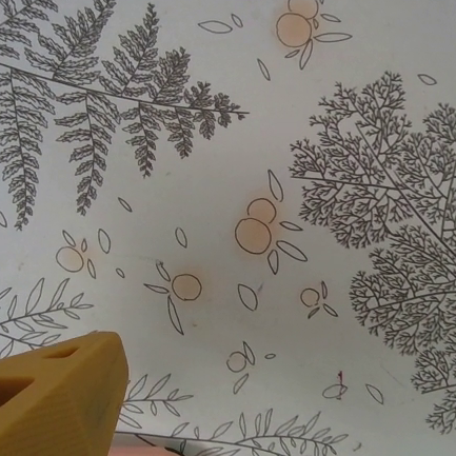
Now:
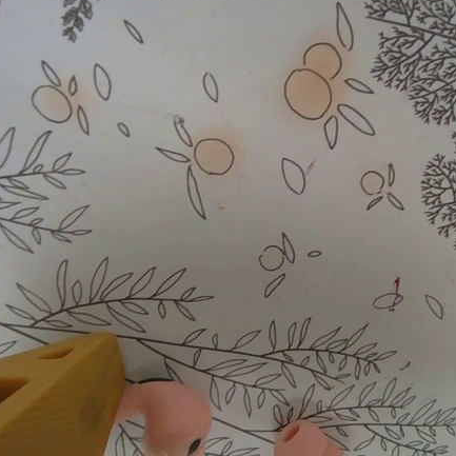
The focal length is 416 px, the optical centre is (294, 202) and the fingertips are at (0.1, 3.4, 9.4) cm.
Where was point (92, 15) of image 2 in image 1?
[96, 196]
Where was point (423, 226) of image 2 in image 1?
[356, 328]
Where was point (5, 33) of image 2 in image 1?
[39, 214]
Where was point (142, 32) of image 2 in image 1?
[131, 204]
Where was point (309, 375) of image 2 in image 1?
out of view
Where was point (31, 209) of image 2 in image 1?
[54, 336]
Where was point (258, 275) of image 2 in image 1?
[227, 376]
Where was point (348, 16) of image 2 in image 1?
[277, 178]
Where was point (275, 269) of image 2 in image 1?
[240, 370]
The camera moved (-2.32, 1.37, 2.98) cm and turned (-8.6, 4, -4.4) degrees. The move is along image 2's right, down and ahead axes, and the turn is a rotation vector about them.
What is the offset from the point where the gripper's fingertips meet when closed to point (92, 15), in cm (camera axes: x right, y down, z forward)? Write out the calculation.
Match in image 1: (96, 196)
Lens distortion: small
Corrected for the turn = (96, 196) rotated by (8.6, -4, 4.4) degrees = (59, 114)
Disparity in y = 114 − 15 = 99 px
Pixels from centre = 114 − 202 = -88 px
Depth = (focal length × move down − pixels from centre × move ahead) ÷ disparity = (416 × 1.37 − (-88) × 2.98) ÷ 99 = (569.92 − (-262.24)) ÷ 99 = 832.16 ÷ 99 = 8.4 cm
Right of the camera = (x − centre x) × depth ÷ focal length = (92 − 294) × 8.4 ÷ 416 = -4.1 cm
Down from the camera = (y − centre y) × depth ÷ focal length = (15 − 202) × 8.4 ÷ 416 = -3.8 cm
From the fingertips = (right, down, depth) − fingertips = (-4.1, -3.8, 8.4) − (0.1, 3.4, 9.4) = (-4.2, -7.2, -1.0) cm
Between the fingers? no
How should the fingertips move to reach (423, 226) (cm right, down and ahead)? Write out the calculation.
Match in image 1: (356, 328)
Lens distortion: small
Corrected for the turn = (356, 328) rotated by (8.6, -4, 4.4) degrees = (318, 265)
Disparity in x = 318 − 423 = -105 px
Pixels from centre = 318 − 294 = 24 px
Depth = (focal length × move right − pixels from centre × move ahead) ÷ disparity = (416 × (-2.32) − 24 × 2.98) ÷ (-105) = (-965.12 − 71.52) ÷ (-105) = -1036.64 ÷ (-105) = 9.9 cm
Right of the camera = (x − centre x) × depth ÷ focal length = (423 − 294) × 9.9 ÷ 416 = 3.1 cm
Down from the camera = (y − centre y) × depth ÷ focal length = (226 − 202) × 9.9 ÷ 416 = 0.6 cm
From the fingertips = (right, down, depth) − fingertips = (3.1, 0.6, 9.9) − (0.1, 3.4, 9.4) = (3.0, -2.8, 0.5) cm
Between the fingers? no
